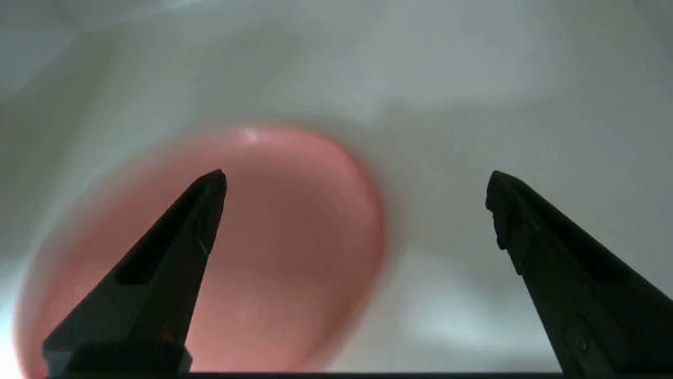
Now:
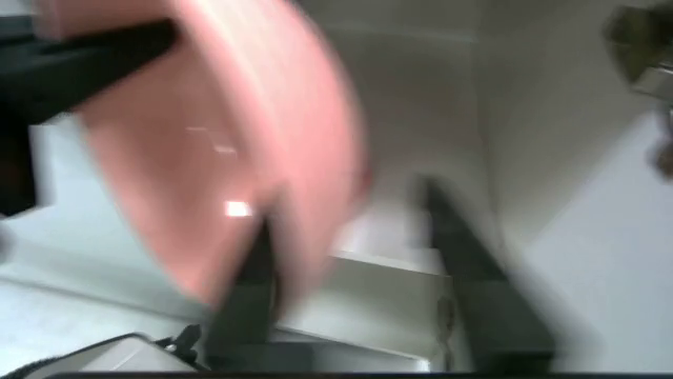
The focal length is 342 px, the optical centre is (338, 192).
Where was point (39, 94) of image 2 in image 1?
moved
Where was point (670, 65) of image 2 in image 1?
out of view
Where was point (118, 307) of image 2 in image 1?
out of view
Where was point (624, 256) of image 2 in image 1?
out of view
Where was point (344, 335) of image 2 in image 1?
out of view
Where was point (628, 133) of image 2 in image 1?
out of view
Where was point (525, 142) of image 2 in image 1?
out of view
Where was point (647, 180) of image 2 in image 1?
out of view
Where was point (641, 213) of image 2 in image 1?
out of view
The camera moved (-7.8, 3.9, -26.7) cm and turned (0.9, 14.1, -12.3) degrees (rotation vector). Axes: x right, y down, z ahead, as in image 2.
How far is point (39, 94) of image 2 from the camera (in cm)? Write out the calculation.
Same point in image 1: it moved, so can't triangulate
Estimated depth ~ 12.6 cm
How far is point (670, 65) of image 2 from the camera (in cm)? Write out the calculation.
Same point in image 1: out of view, so can't triangulate
Estimated depth ~ 15.6 cm
